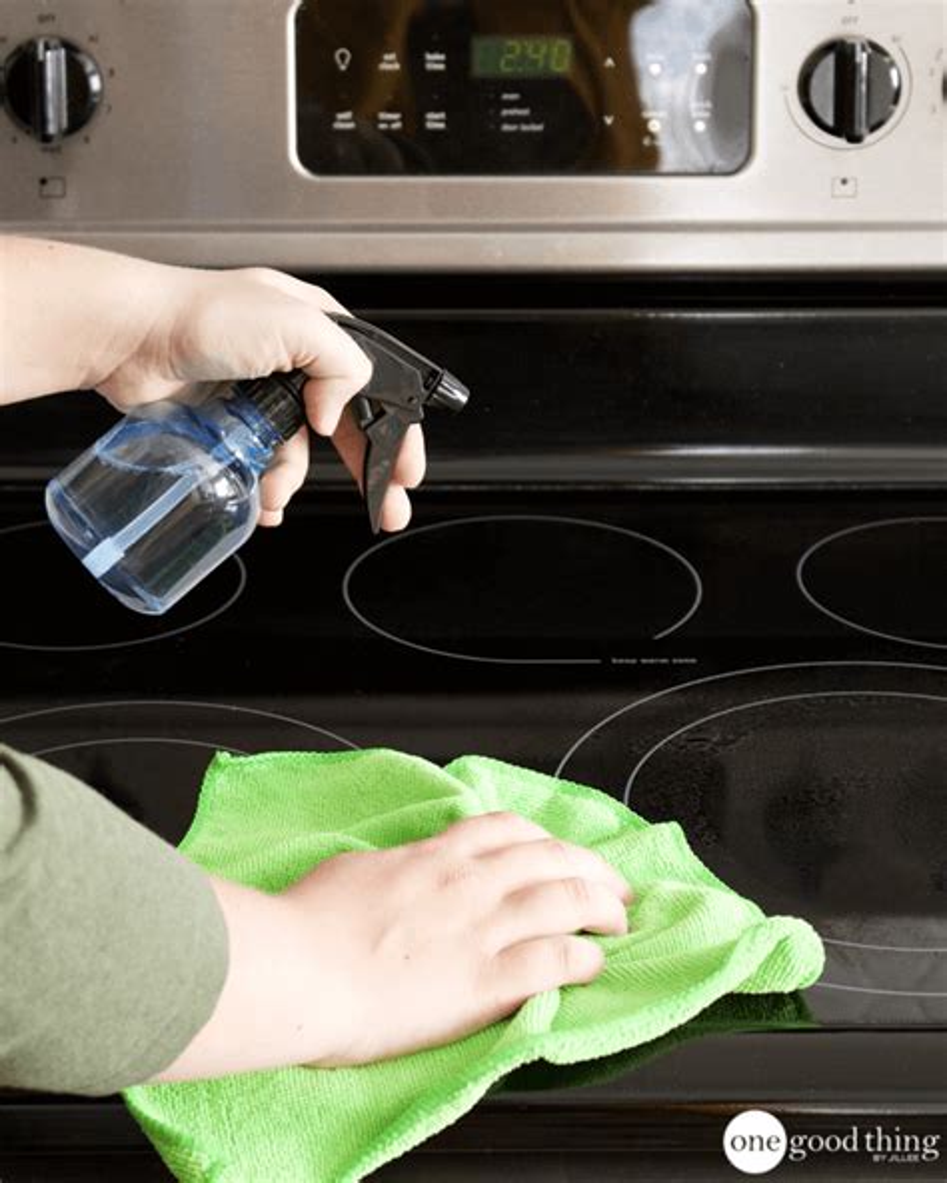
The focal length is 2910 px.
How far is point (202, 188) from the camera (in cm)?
147.7
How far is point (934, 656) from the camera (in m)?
1.414
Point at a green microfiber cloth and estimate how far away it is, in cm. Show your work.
Location: (448, 1080)
Edge pixels: (124, 1092), (802, 924)
Size in pixels = sqrt((802 - 124)**2 + (1092 - 924)**2) = 699 px
Real size ~ 26.4 cm
Distance from the camera = focal length * real size / size in pixels = 2910 * 26.4 / 699 = 109.9 cm
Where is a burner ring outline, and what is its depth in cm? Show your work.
Location: (518, 518)
Edge pixels: (342, 594), (698, 574)
Size in pixels = sqrt((698 - 342)**2 + (594 - 574)**2) = 357 px
Real size ~ 18.4 cm
Distance from the camera = focal length * real size / size in pixels = 2910 * 18.4 / 357 = 150.0 cm
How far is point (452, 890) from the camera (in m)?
1.141
